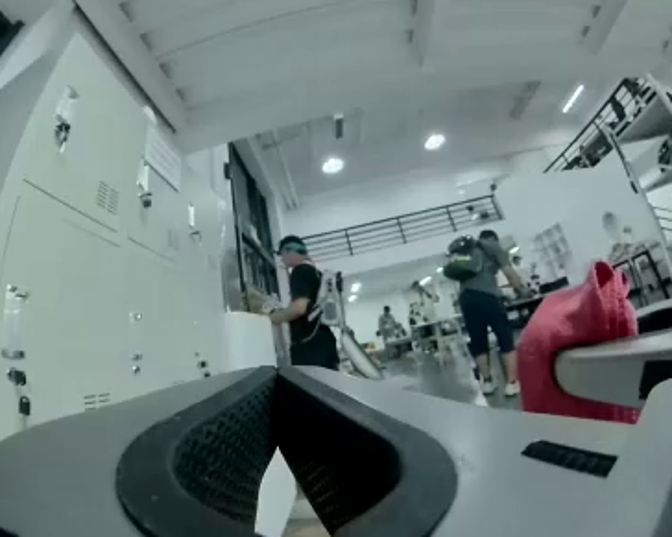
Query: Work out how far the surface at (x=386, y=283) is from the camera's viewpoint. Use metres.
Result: 4.89
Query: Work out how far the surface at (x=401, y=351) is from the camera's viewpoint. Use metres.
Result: 4.70
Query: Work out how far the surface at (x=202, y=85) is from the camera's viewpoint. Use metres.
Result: 1.55
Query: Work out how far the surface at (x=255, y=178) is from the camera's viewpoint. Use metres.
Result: 4.78
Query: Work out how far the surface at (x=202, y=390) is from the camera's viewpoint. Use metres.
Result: 0.09
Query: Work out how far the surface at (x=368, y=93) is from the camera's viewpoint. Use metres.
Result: 1.76
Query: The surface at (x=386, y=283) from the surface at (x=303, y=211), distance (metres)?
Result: 1.97
